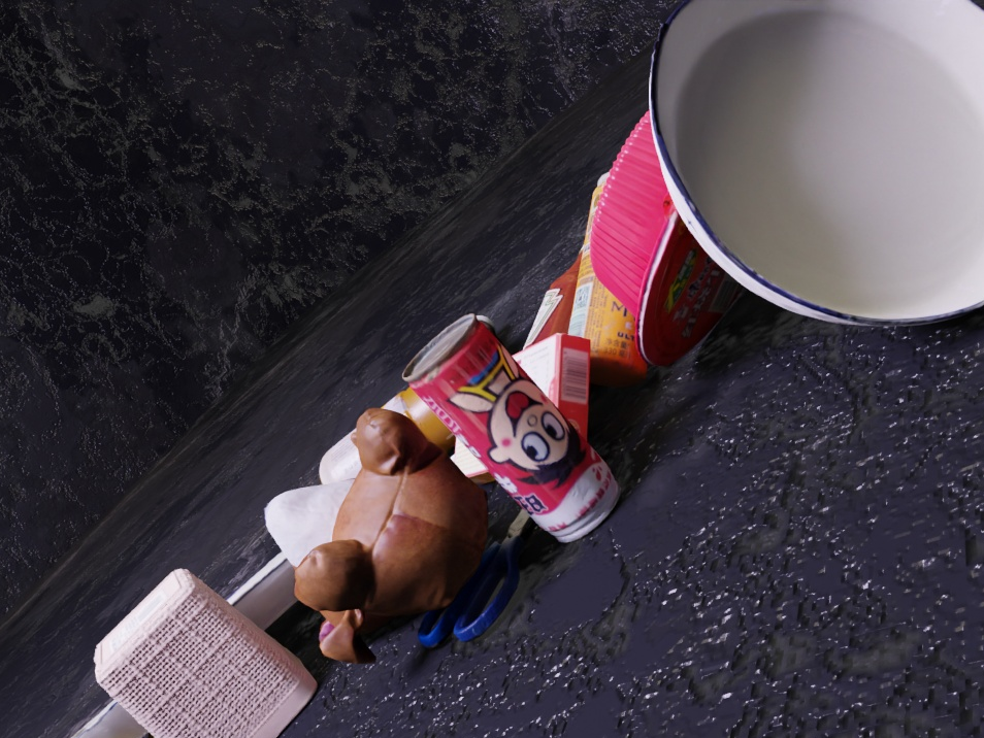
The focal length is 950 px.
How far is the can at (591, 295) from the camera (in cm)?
66.3
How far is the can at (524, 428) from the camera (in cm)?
53.2
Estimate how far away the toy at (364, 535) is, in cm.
58.1
